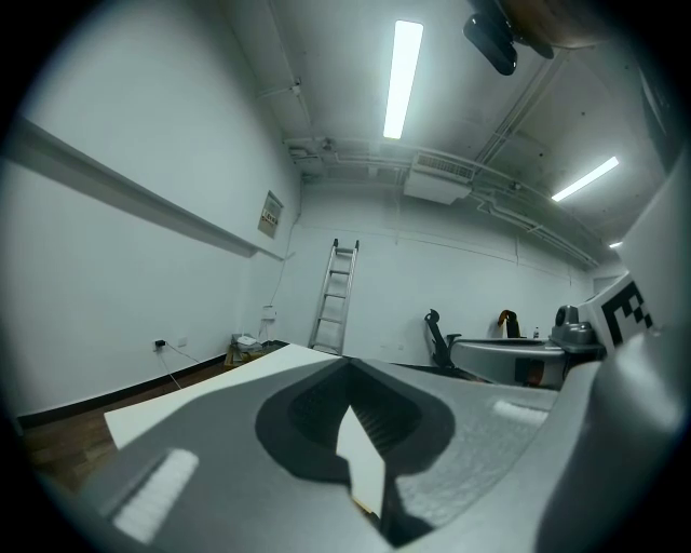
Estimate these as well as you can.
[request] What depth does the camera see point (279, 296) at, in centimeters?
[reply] roughly 266.5 centimeters
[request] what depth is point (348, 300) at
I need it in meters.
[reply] roughly 2.482 meters
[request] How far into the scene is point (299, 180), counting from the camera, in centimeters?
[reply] roughly 283.0 centimeters
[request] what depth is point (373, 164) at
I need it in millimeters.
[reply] roughly 2428 millimeters
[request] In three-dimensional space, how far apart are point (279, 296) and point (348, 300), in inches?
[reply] roughly 47.2 inches
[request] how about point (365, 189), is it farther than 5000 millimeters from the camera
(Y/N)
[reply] N
